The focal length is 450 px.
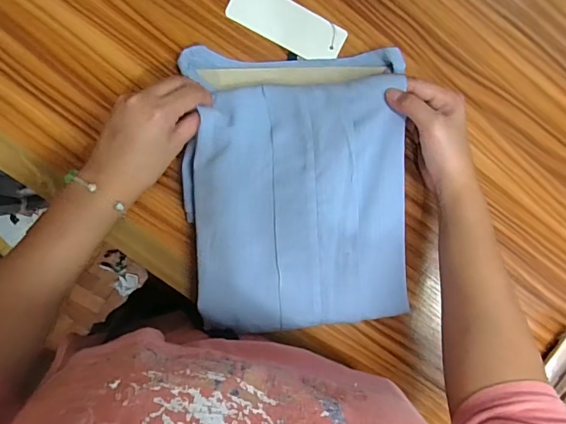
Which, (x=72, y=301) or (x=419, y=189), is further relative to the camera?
(x=72, y=301)

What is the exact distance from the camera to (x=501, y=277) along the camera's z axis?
378mm

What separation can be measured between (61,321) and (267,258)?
3.578 ft

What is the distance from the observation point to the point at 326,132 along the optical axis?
0.426 meters

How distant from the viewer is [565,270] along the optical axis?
1.661 ft

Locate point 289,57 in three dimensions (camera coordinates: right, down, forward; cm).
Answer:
(0.7, -15.8, 45.6)

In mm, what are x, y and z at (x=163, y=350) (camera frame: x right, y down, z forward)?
(-76, 89, 288)

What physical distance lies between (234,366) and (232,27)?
1.090 ft

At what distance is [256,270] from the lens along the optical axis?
0.423 metres

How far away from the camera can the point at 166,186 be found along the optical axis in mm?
447

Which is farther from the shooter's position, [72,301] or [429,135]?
[72,301]

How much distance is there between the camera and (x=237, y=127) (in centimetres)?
42.0

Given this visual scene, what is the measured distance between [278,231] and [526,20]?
1.176 ft

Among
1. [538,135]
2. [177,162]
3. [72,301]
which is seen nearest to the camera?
[177,162]

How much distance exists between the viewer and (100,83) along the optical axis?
44.5 cm

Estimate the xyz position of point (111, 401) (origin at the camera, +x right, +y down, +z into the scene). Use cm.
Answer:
(-8.2, 9.1, 21.6)

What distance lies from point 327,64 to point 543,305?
0.361 meters

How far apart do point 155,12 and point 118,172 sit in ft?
0.592

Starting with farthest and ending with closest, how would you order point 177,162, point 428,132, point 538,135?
point 538,135, point 177,162, point 428,132

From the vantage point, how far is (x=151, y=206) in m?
0.449

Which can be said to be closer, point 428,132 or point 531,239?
point 428,132

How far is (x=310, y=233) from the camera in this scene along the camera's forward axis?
42.4 centimetres
